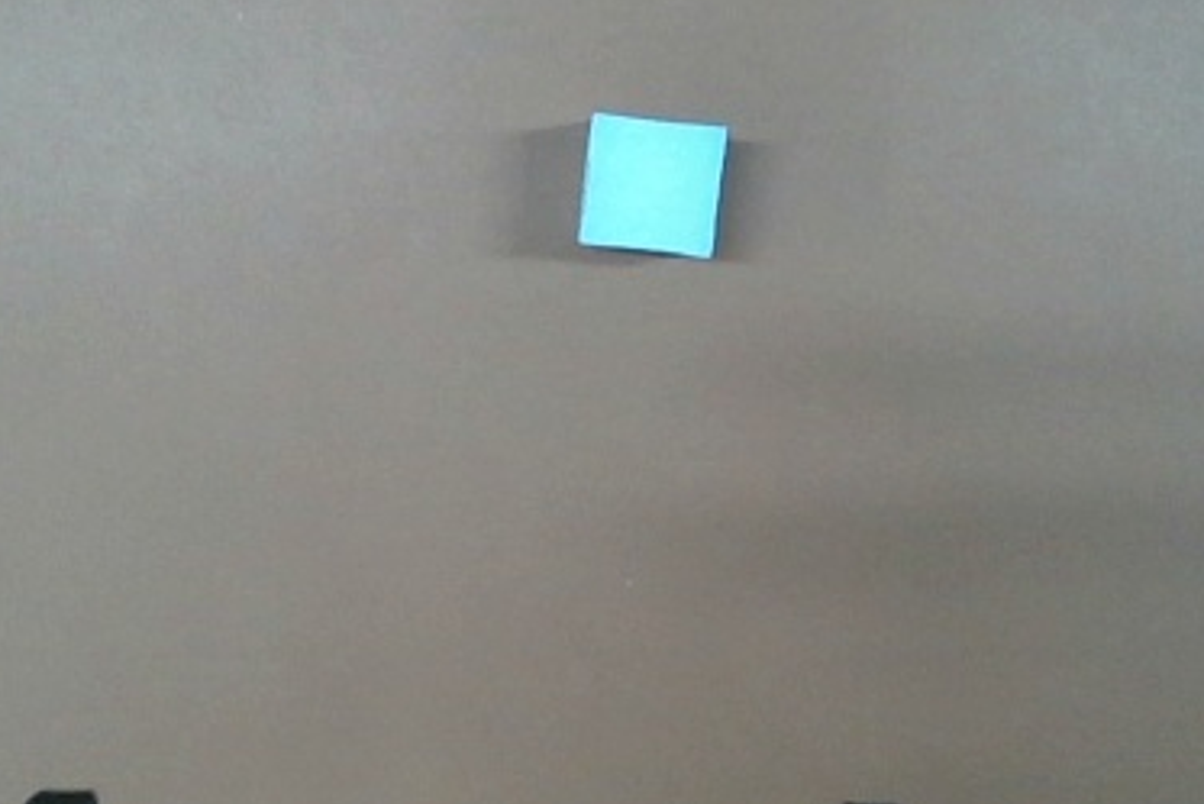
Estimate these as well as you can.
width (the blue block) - 6.2 centimeters
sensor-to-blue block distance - 57.2 centimeters
